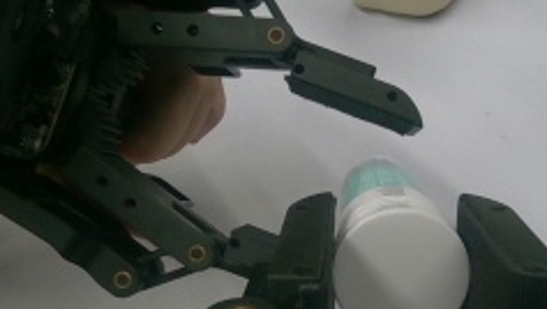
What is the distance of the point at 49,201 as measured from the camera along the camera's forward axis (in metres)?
0.152

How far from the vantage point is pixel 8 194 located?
5.80 inches

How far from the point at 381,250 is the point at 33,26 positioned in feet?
0.375

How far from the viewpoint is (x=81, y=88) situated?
15.1 cm

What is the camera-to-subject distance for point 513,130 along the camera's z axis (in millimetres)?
259

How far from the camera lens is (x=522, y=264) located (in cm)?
6.8

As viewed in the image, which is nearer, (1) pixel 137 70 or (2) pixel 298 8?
(1) pixel 137 70

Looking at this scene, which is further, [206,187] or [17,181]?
[206,187]

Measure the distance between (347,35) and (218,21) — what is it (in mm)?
229

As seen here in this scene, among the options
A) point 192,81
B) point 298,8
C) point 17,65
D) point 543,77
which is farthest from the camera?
point 298,8

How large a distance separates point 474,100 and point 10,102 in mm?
231

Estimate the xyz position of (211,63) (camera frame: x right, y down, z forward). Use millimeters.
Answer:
(-17, -26, 151)

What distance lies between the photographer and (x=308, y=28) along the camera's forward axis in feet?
1.247

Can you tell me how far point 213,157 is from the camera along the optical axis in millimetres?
313

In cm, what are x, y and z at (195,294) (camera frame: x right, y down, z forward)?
(-3.8, 6.9, 24.9)

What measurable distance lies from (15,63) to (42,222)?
1.70 inches

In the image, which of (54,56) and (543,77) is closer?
(54,56)

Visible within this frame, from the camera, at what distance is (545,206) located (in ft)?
0.727

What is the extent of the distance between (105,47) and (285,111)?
0.582 ft

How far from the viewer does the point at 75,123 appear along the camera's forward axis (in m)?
0.153

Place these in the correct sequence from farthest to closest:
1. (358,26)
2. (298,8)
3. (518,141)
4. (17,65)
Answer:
(298,8) > (358,26) > (518,141) > (17,65)

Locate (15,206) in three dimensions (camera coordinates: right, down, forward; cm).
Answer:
(-7.0, 1.5, 14.8)
